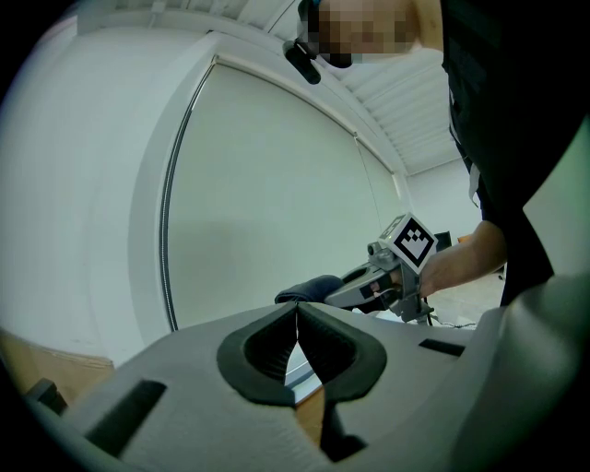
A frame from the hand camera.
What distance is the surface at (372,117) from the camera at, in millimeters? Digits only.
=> 1676
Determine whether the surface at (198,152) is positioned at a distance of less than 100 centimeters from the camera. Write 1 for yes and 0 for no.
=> 1
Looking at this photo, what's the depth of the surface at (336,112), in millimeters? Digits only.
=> 1371
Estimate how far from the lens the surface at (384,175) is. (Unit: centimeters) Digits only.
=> 202.6
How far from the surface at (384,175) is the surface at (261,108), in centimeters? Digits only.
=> 217.6
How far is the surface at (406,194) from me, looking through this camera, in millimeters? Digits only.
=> 2508
